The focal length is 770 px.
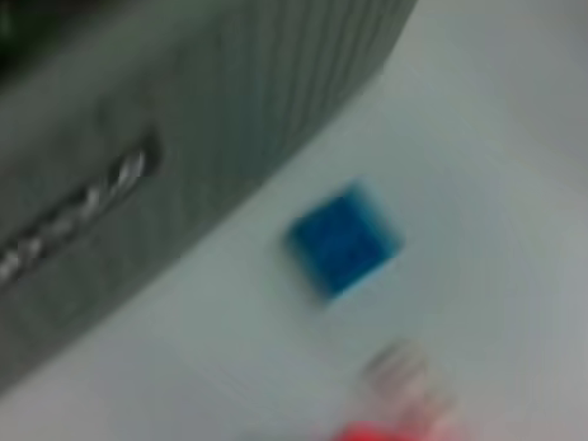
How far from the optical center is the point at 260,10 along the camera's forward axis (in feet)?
0.589

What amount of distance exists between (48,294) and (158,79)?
78mm

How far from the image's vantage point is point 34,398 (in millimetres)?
266

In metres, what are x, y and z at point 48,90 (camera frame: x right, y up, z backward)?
(-0.042, 0.022, -0.132)

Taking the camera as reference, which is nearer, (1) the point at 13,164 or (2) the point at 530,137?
(1) the point at 13,164

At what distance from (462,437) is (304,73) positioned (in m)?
0.142

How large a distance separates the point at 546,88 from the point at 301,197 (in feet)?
0.366

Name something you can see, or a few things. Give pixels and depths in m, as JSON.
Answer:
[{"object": "blue block", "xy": [343, 239], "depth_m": 0.286}]

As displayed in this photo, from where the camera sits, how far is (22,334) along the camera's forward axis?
0.721 feet

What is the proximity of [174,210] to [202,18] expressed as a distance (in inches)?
3.44

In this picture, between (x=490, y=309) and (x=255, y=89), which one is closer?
(x=255, y=89)

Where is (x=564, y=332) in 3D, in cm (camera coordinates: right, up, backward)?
(10.1, -4.2, -29.6)

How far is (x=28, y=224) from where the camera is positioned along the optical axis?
0.169 metres

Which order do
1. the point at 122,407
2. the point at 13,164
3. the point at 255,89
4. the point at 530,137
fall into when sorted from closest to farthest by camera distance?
the point at 13,164, the point at 255,89, the point at 122,407, the point at 530,137

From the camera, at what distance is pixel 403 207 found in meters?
0.303

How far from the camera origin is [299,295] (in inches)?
11.33

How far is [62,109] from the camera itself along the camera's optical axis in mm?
146

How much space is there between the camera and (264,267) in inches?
11.40
